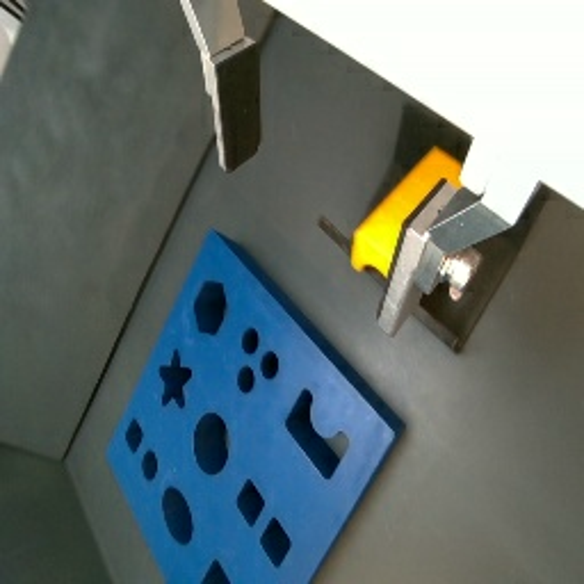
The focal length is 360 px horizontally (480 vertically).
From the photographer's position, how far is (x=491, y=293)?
0.916ft

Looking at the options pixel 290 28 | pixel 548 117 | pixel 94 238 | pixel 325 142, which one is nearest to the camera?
pixel 548 117

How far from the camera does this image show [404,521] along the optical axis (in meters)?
0.295

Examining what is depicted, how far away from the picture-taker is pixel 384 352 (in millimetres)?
319

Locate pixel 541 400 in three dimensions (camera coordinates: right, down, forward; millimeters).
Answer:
(190, 59, 262)

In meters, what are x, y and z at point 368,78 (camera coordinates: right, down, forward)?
(0.083, -0.163, 0.357)

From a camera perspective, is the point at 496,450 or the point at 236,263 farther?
the point at 236,263

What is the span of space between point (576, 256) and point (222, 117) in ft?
0.882

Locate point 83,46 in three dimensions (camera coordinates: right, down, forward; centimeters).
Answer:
(-22.0, -20.2, 38.5)

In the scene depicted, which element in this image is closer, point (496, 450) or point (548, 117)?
point (548, 117)

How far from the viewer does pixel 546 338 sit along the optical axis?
0.870ft

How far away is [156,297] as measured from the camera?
18.08 inches

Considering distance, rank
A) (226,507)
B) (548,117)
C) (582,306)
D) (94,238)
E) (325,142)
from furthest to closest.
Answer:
(94,238) > (325,142) > (226,507) > (582,306) > (548,117)

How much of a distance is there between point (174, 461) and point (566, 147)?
1.184ft

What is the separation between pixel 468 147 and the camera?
10.65 inches

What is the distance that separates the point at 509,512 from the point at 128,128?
465 mm

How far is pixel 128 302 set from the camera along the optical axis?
46.6 cm

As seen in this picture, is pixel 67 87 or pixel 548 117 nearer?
pixel 548 117

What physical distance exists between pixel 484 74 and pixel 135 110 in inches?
16.67

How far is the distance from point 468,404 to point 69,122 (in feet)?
1.509

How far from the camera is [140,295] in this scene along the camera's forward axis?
47.4 cm

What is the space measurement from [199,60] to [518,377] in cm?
39.9

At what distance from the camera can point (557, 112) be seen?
5.9 centimetres
